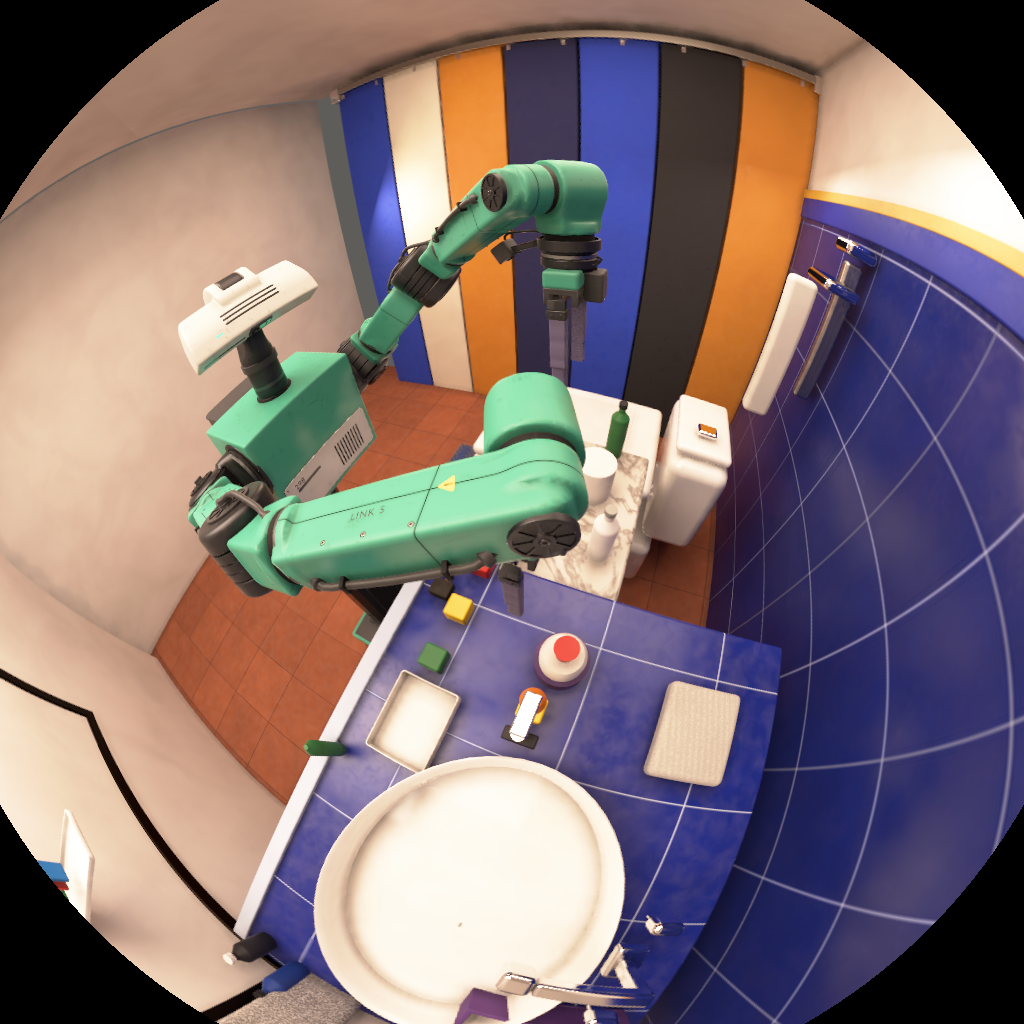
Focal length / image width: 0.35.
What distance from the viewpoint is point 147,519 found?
1354 mm

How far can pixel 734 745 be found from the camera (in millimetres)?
529

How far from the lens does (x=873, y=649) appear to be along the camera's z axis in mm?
421

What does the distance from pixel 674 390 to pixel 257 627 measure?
2891 millimetres

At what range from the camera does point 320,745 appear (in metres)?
0.481

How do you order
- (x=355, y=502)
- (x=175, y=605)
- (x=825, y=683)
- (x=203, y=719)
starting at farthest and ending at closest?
(x=175, y=605) > (x=203, y=719) > (x=825, y=683) > (x=355, y=502)

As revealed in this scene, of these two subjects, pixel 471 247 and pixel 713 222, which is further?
pixel 713 222

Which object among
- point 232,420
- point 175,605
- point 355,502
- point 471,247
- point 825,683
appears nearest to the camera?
point 355,502

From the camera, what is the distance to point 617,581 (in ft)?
2.701

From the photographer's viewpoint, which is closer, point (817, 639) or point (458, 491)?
point (458, 491)

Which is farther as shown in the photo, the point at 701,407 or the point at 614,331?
the point at 614,331

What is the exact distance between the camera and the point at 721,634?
2.236 ft

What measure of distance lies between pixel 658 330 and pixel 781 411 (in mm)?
876

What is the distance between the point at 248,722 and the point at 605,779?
1817mm

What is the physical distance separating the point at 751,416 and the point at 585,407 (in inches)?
39.48

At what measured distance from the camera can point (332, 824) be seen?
0.459m

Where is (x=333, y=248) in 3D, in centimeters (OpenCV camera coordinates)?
(-140.2, -206.9, 200.3)

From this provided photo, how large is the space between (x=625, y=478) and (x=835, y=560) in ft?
2.209

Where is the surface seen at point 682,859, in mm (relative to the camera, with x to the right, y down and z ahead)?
(333, 679, 396)

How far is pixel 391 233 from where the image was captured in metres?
1.766

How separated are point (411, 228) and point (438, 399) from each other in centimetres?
134.5

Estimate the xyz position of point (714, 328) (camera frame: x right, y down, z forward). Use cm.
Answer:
(112.9, -102.3, 157.6)

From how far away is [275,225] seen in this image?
1454mm
